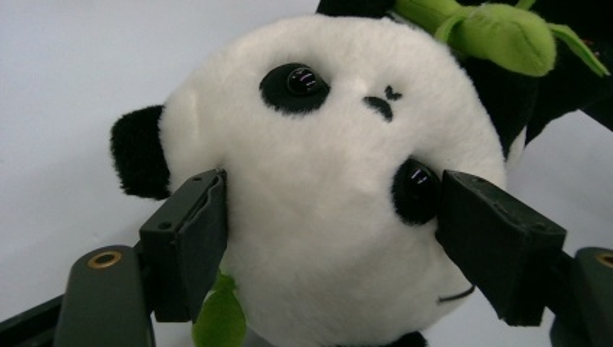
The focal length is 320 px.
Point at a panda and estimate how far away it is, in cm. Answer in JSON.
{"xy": [330, 109], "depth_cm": 10.4}
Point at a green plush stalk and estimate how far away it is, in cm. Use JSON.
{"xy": [220, 326], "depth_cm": 9.8}
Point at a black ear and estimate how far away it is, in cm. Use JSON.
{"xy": [136, 152], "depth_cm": 13.0}
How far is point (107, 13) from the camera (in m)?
0.229
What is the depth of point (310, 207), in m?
0.099
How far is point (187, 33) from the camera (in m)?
0.246
